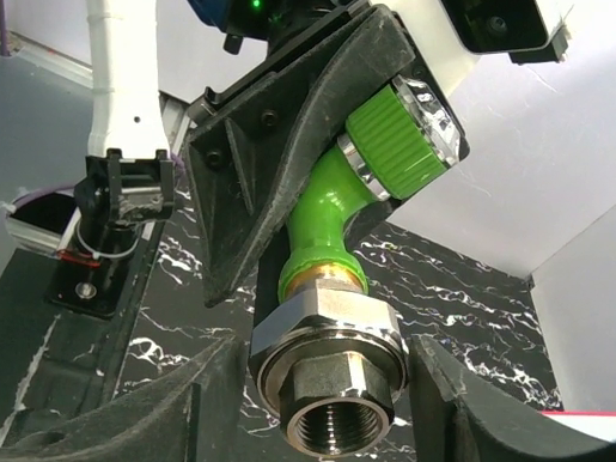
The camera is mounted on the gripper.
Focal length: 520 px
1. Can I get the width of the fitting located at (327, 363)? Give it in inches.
1.5
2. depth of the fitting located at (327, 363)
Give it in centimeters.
12.0
